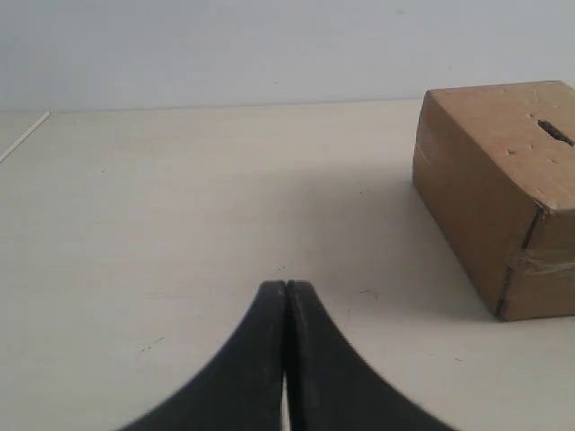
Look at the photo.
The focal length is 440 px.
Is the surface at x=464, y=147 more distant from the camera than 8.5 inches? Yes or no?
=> yes
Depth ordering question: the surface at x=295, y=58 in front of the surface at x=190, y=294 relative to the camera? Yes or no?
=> no
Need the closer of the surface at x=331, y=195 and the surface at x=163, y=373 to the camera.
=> the surface at x=163, y=373
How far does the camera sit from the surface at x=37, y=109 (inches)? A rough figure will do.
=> ~27 inches
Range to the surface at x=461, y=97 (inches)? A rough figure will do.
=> ~16 inches
